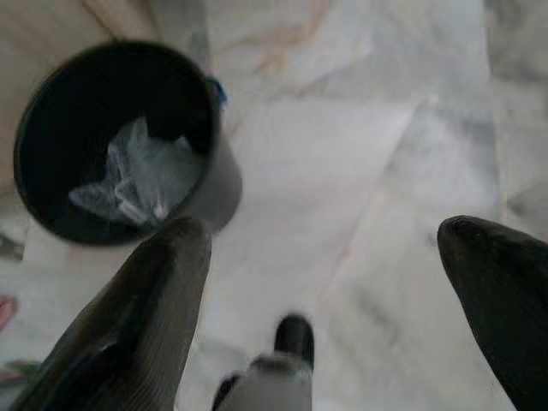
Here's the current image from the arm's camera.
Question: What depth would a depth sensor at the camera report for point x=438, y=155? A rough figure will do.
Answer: 67 centimeters

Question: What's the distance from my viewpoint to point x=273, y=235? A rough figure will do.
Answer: 69 centimeters

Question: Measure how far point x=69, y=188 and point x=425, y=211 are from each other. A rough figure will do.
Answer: 62 centimeters

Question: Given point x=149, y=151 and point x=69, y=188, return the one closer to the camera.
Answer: Point x=69, y=188

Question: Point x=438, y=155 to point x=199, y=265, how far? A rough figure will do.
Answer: 68 centimeters

